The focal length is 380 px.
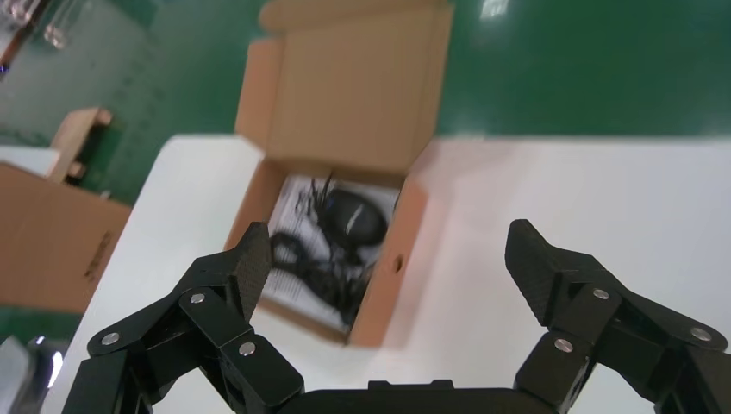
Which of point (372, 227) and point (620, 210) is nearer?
point (620, 210)

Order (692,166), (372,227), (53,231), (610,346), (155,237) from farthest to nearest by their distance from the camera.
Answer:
(53,231)
(155,237)
(372,227)
(692,166)
(610,346)

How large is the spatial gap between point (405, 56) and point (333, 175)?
0.558 ft

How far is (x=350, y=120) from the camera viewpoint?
0.44 metres

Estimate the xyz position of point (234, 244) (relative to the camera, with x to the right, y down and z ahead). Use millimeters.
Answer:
(-176, 44, 495)

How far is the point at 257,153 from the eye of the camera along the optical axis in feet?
2.00

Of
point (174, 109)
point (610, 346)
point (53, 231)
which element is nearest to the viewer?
point (610, 346)

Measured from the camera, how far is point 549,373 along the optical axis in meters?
0.07

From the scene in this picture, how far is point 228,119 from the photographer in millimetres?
2128

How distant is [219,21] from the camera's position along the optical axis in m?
2.52

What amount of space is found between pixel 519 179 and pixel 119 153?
3.09 metres

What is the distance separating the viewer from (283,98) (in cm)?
50.9

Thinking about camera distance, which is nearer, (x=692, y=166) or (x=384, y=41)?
(x=692, y=166)

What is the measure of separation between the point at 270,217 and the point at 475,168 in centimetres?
29.3

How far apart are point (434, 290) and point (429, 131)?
162 mm

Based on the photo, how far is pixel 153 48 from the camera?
2949 millimetres

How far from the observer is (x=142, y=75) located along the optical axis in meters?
2.91

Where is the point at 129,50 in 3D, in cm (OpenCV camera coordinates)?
(-204.2, -138.0, 319.3)

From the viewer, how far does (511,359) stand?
0.33 meters

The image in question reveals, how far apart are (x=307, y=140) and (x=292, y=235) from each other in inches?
4.94

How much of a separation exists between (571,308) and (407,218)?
30.3cm

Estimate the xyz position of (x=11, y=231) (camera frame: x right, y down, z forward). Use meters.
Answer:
(-1.066, 0.060, 1.115)

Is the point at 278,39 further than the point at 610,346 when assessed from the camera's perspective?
Yes
